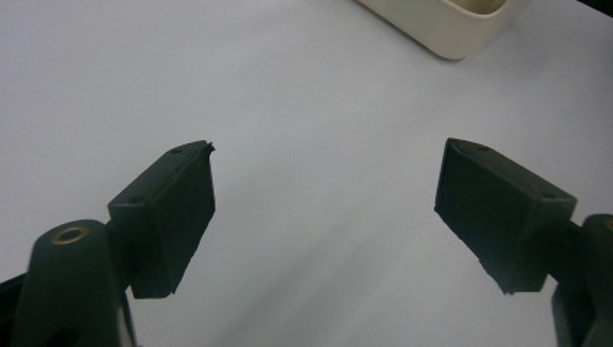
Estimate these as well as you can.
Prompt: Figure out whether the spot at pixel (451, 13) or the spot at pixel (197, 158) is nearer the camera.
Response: The spot at pixel (197, 158), it seems.

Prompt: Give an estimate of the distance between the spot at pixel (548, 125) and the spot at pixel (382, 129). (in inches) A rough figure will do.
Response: 6 inches

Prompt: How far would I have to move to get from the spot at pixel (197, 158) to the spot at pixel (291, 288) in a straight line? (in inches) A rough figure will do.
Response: About 4 inches apart.

